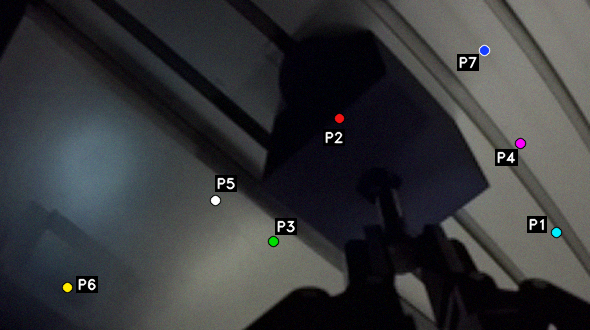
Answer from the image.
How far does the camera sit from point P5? approx. 0.295 m
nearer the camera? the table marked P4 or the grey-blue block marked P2 the grey-blue block
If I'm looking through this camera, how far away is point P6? approx. 0.341 m
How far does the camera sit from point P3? approx. 0.309 m
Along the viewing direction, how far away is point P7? approx. 0.252 m
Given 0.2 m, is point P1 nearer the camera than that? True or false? false
